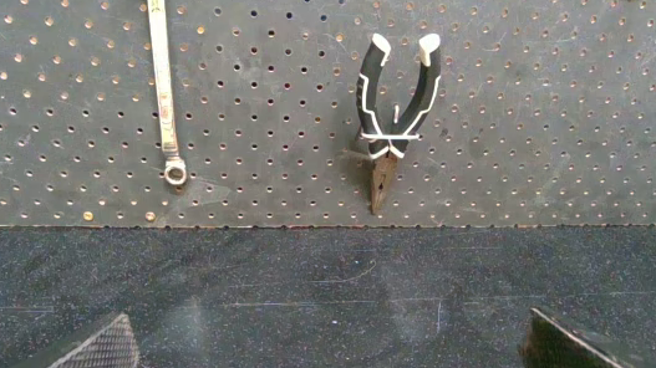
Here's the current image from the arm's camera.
(1) Please tell me the depth of the surface at 21,229 as seen from the camera.
(a) 75.6 centimetres (b) 50.9 centimetres (c) 34.2 centimetres
Solution: c
(2) how far away is the surface at 321,200 from the camera in this shot
(a) 37.1 centimetres (b) 78.3 centimetres
Solution: a
(3) Camera-to-surface at 314,169 range?
(a) 16.4 centimetres (b) 35.7 centimetres
Solution: b
